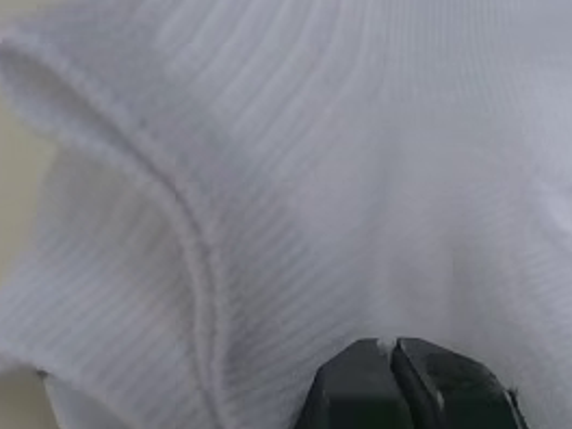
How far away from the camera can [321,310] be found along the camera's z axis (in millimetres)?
92

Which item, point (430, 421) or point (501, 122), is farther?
point (501, 122)

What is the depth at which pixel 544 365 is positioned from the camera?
9.1 centimetres

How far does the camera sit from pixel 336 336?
0.092 metres

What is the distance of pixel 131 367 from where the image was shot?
87mm

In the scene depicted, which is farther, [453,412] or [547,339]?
[547,339]

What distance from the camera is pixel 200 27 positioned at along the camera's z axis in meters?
0.105

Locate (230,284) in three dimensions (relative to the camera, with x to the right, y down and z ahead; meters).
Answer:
(-0.006, 0.007, 0.088)

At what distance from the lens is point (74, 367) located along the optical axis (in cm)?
8.7

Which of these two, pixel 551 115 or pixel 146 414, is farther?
pixel 551 115

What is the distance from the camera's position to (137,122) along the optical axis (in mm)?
88

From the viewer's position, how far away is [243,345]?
3.43 inches

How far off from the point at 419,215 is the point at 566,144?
0.86 inches

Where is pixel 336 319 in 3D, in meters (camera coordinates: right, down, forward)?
(0.005, 0.011, 0.093)

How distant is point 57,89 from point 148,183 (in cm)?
1.3

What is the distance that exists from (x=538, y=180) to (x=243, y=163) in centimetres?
3.6

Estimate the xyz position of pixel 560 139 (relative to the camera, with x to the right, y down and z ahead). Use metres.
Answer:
(0.034, -0.009, 0.107)

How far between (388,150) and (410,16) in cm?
2.3

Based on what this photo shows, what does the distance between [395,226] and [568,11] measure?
0.045 meters

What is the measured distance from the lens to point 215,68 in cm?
10.2
